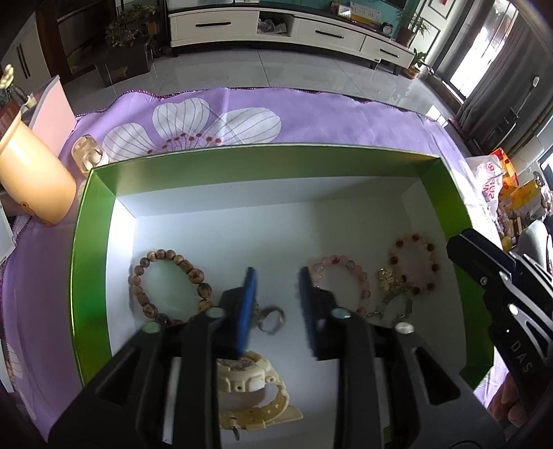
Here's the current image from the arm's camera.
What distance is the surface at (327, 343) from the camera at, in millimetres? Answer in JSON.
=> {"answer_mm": 66}
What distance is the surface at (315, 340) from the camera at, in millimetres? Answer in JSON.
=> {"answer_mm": 70}
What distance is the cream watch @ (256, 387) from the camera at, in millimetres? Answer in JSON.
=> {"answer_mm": 90}
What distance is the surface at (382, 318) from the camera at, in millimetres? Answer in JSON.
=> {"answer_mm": 152}
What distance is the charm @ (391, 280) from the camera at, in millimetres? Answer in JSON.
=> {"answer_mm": 165}
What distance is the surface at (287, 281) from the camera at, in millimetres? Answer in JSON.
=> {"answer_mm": 156}
